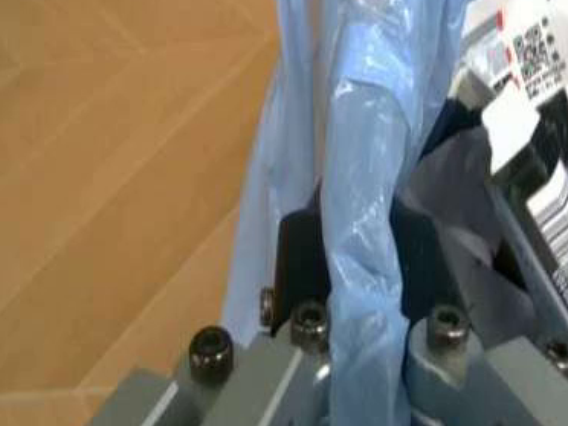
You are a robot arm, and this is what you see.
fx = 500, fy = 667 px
| d(the light-blue bag liner at 359,138, the spot at 529,34) | 9.3 cm. |
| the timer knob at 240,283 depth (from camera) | Not in this picture. |
